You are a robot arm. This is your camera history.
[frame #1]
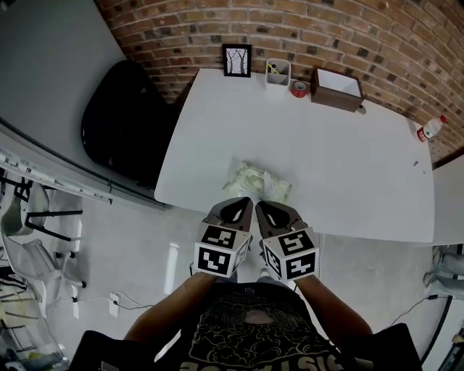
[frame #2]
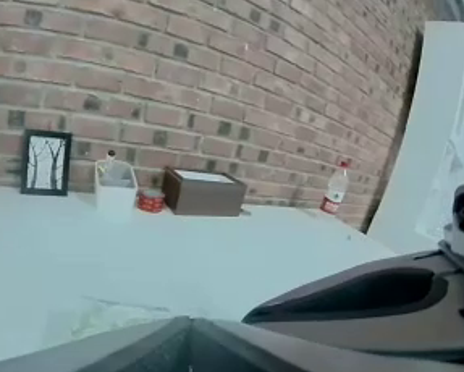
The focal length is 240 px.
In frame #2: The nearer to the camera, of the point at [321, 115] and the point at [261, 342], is the point at [261, 342].
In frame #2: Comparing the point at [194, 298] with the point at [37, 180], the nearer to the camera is the point at [194, 298].
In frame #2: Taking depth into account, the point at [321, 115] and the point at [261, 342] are 90.9 cm apart.
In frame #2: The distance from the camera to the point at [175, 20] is 51.2 cm.
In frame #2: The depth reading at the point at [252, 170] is 78.8 cm.
